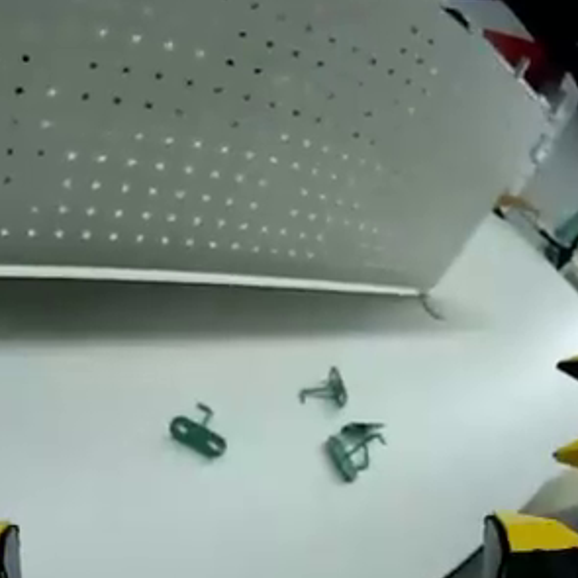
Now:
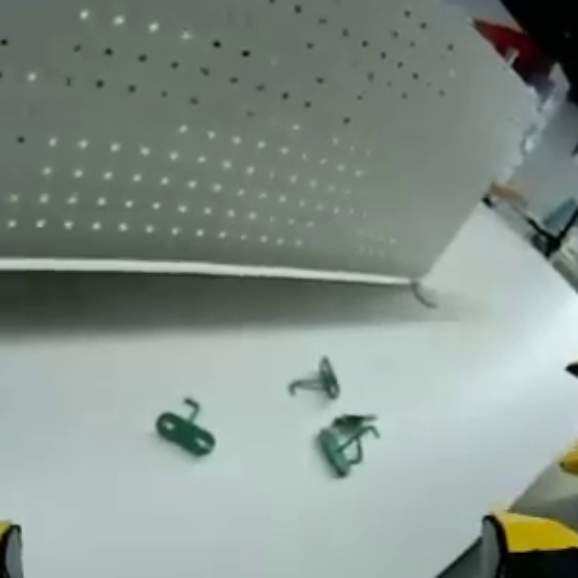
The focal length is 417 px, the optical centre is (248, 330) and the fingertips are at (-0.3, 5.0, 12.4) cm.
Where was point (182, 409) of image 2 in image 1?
[195, 414]
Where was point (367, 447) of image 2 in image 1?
[373, 454]
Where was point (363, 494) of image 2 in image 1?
[368, 500]
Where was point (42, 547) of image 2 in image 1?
[47, 545]
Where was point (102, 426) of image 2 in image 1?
[117, 429]
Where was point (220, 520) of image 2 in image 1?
[228, 521]
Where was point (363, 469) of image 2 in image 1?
[369, 474]
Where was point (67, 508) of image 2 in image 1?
[79, 506]
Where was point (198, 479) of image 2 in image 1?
[207, 481]
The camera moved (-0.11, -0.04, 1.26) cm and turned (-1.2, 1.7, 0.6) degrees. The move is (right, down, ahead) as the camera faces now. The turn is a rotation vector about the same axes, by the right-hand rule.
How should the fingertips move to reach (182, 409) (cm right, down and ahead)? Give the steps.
In image 1: (195, 414)
Lens distortion: small
With the camera's turn undone = (195, 414) rotated by (1.2, -1.7, -0.6) degrees = (183, 406)
Disparity in y = 406 - 409 = -3 px, too small to triangulate
Depth by eye ≈ 31.6 cm
Right of the camera ≈ -5.1 cm
Down from the camera ≈ 6.1 cm
From the fingertips = (right, down, depth) - fingertips = (-5.1, 6.1, 31.6) - (-0.3, 5.0, 12.4) = (-4.8, 1.1, 19.2) cm
Between the fingers? no
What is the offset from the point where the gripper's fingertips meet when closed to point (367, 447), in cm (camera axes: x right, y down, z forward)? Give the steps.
In image 1: (373, 454)
Lens distortion: small
With the camera's turn undone = (373, 454) rotated by (1.2, -1.7, -0.6) degrees = (360, 442)
Disparity in x = 360 - 367 = -7 px, too small to triangulate
Depth by eye ≈ 36.2 cm
Right of the camera ≈ 10.9 cm
Down from the camera ≈ 10.7 cm
From the fingertips = (right, down, depth) - fingertips = (10.9, 10.7, 36.2) - (-0.3, 5.0, 12.4) = (11.2, 5.7, 23.8) cm
Between the fingers? no
